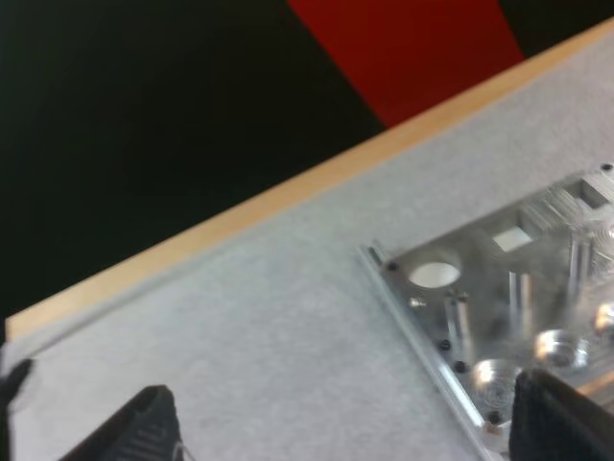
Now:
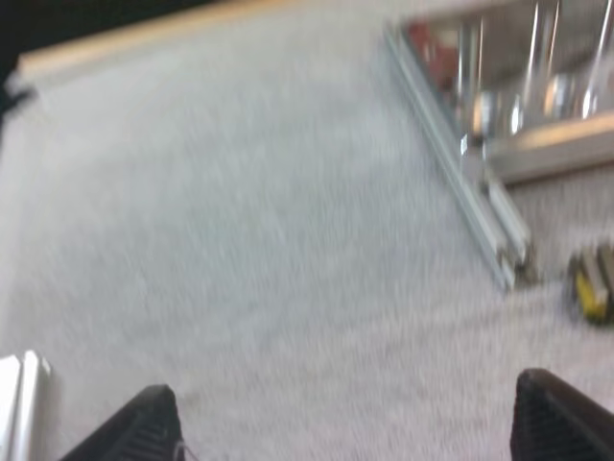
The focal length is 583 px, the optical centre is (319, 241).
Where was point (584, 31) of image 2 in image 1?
[552, 269]
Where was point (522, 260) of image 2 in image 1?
out of view
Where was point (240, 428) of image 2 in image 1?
out of view
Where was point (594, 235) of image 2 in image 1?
out of view
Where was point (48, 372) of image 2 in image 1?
out of view
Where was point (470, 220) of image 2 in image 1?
out of view
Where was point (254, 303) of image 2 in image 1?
out of view
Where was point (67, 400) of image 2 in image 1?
out of view
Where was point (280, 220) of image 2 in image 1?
out of view
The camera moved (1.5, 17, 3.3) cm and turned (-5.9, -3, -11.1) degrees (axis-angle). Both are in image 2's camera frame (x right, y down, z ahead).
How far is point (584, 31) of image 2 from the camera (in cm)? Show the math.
Same point in image 1: (552, 269)
Lens distortion: small
Without the rotation = (552, 269) rotated by (5.9, 3, 11.1) degrees = (583, 257)
Shift in y = 257 - 31 = 226 px
Pixels from centre = 257 - 241 = 16 px
Depth = (focal length * move down - pixels from centre * move ahead) / shift = (583 * 17 - 16 * 3.3) / 226 = (9911 - 52.8) / 226 = 9858.2 / 226 = 43.6 cm
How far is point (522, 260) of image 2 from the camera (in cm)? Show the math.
Same point in image 1: out of view, so can't triangulate
Depth by eye ~ 35.7 cm
